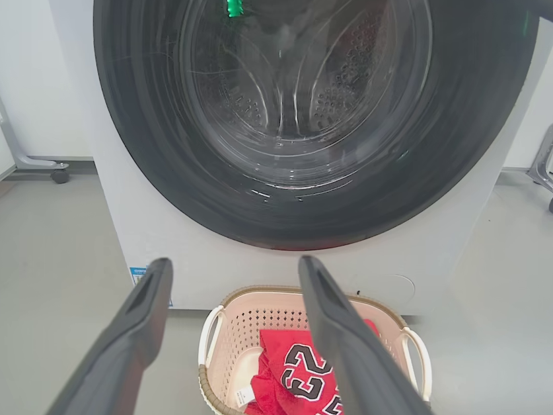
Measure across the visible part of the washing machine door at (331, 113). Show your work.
Physical size ~ 45.8 cm
Opposite edges: (110, 113), (509, 113)
Apparent size = 509 - 110 = 399 px
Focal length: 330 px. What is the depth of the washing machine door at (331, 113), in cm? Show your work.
Distance = focal length * physical size / apparent size = 330 * 45.8 / 399 = 37.9 cm
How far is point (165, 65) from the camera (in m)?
0.397
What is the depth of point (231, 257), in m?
0.562
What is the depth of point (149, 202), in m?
0.509
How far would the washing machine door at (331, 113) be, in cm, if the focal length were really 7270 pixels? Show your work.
Distance = focal length * physical size / apparent size = 7270 * 45.8 / 399 = 834.5 cm
